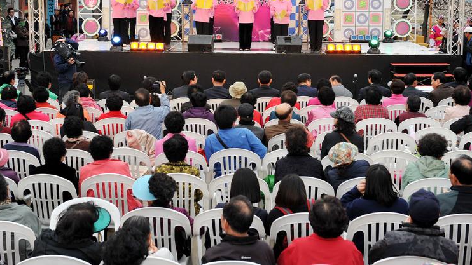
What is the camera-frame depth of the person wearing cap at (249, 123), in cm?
561.7
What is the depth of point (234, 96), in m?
6.72
